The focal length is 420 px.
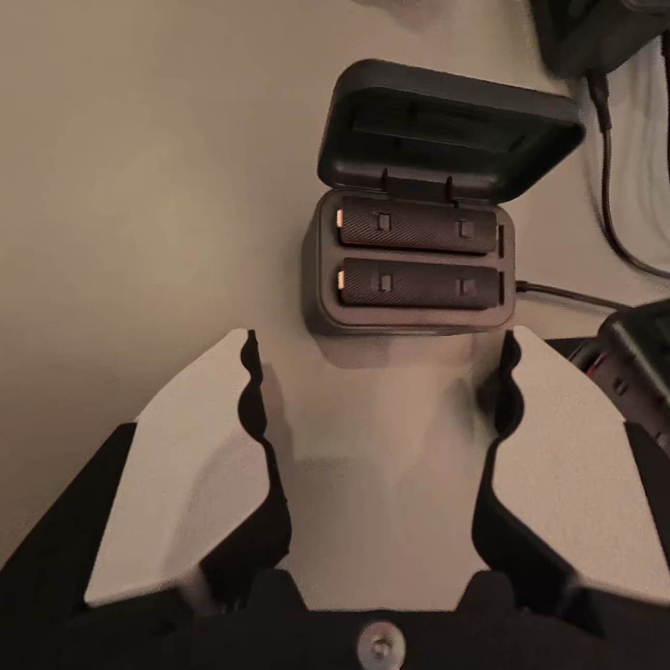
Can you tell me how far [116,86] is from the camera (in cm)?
18.0

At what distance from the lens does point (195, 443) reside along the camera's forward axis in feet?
0.280

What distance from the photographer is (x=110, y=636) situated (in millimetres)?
56

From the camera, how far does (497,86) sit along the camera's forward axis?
11.0 centimetres

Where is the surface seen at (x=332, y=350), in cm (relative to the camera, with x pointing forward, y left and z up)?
(18.9, -0.1, -0.7)

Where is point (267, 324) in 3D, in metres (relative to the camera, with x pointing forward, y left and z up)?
(0.185, 0.027, 0.004)

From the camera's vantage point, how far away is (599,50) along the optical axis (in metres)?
0.195

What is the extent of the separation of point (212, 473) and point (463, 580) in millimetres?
174

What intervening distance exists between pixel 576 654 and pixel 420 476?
15.3 cm

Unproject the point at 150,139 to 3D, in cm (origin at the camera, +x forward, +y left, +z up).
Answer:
(18.1, 7.2, 7.8)

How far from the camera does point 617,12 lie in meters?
0.173

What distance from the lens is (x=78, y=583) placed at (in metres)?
0.063

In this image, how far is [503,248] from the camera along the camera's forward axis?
0.502ft

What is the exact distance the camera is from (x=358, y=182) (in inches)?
5.85
